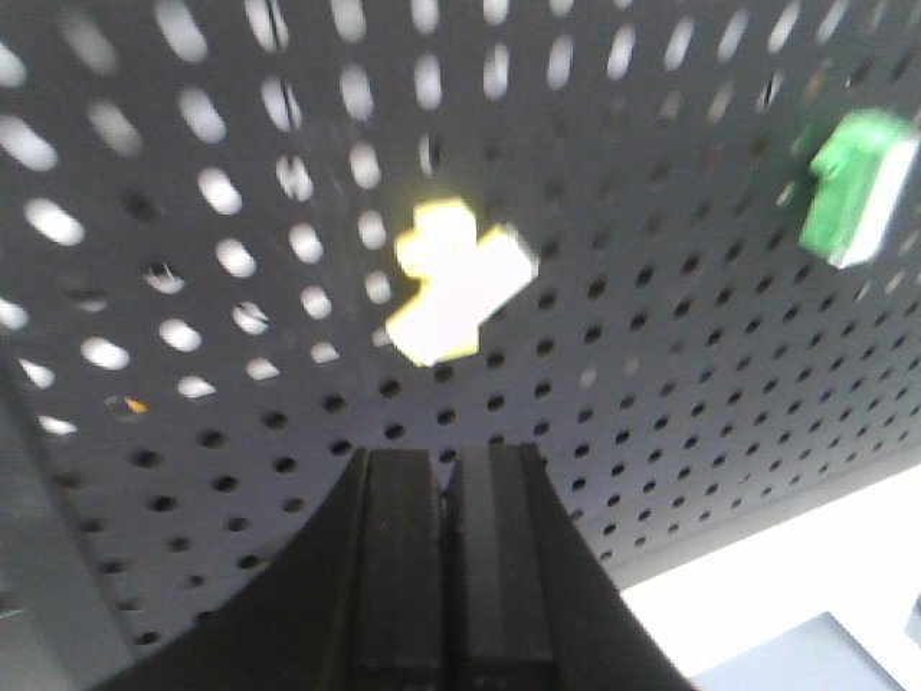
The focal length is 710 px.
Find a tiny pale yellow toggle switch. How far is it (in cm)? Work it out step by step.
Location: (468, 277)
Opposite edges: (394, 345), (477, 240)
Size in the image = √((477 - 394)² + (345 - 240)²) = 134 px
Physical size ≈ 3.3 cm
Distance from the camera = focal length × physical size / size in the image = 710 × 3.3 / 134 = 17.5 cm
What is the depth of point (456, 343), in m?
0.18
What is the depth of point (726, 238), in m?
0.21
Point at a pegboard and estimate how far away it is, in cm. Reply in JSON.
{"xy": [219, 164], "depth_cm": 14.9}
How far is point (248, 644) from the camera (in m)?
0.07
